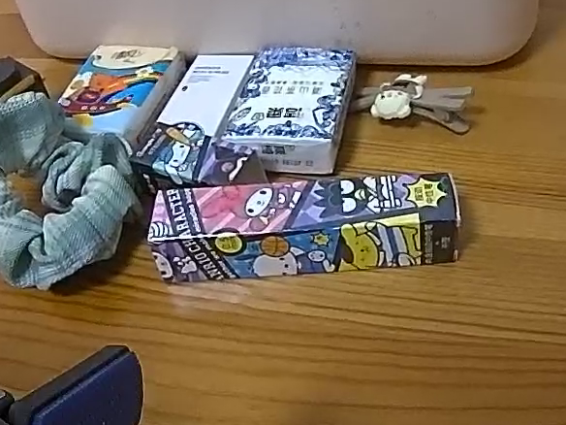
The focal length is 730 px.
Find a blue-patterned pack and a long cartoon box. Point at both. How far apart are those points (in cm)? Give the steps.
Blue-patterned pack: pixel (288, 115), depth ≈ 30.0 cm
Long cartoon box: pixel (341, 221), depth ≈ 25.7 cm
Offset across the image ≈ 4.8 cm
Depth offset = 30.0 − 25.7 = 4.3 cm
Total distance = √(offset across the image² + depth offset²) = √(4.8² + 4.3²) = 6.4 cm
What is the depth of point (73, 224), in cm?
26.1
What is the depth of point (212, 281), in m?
0.271
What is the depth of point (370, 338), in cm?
25.0
